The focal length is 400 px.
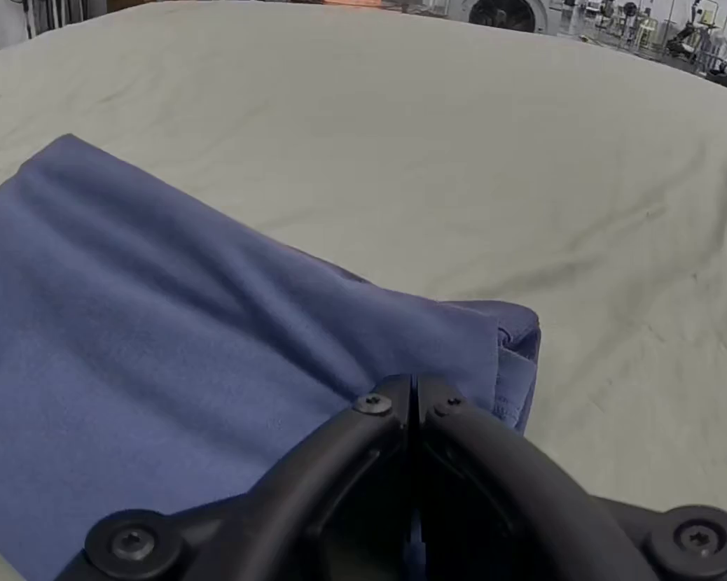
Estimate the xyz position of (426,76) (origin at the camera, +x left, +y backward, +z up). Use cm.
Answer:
(-6.5, -38.7, 23.3)

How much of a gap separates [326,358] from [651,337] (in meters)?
0.140

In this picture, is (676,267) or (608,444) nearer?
(608,444)

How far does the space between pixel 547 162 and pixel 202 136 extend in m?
0.262

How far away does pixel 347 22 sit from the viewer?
0.652 m

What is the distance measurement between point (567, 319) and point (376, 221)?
0.357 ft

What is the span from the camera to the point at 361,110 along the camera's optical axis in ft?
1.015

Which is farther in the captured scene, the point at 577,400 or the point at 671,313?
the point at 671,313

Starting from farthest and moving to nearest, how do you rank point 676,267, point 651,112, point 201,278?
1. point 651,112
2. point 676,267
3. point 201,278

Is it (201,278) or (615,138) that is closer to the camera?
(201,278)

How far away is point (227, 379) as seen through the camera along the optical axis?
0.129 meters

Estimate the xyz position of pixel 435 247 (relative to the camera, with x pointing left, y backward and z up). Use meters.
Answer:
(-0.036, -0.195, 0.021)

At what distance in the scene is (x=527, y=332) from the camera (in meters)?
0.146

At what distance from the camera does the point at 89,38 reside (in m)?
0.576

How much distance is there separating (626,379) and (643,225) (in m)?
0.126

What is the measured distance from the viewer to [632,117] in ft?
1.137

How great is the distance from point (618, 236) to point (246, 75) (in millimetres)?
386

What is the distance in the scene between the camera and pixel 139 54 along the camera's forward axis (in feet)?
1.469

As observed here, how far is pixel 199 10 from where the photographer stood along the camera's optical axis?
780mm

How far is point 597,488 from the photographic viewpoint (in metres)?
0.109

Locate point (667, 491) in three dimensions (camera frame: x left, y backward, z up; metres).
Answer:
(-0.100, -0.102, -0.078)

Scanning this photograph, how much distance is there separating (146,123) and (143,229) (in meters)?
0.193

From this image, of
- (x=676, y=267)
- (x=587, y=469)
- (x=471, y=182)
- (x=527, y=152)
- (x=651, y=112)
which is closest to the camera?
(x=587, y=469)
